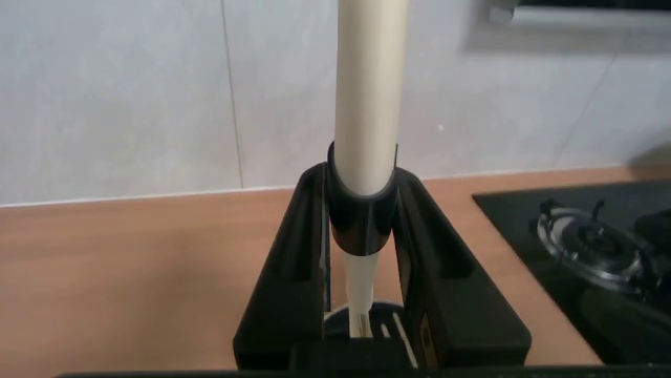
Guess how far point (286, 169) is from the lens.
70.7 centimeters
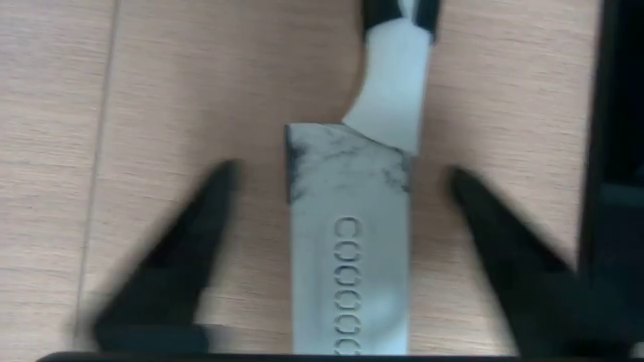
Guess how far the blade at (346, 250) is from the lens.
11.6 centimeters
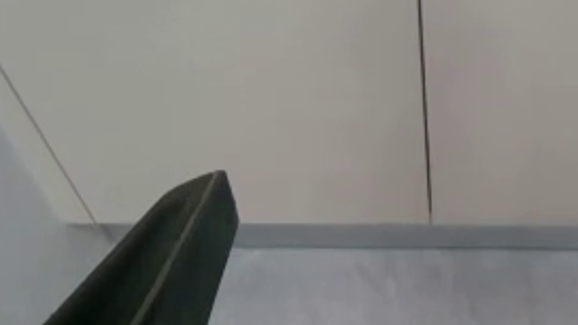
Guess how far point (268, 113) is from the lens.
70.5 centimeters
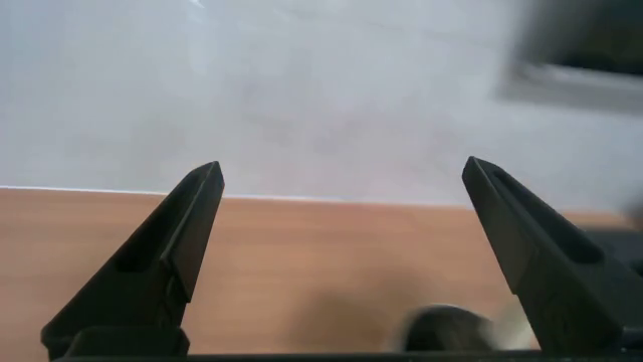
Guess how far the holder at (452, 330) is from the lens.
34.9 centimeters
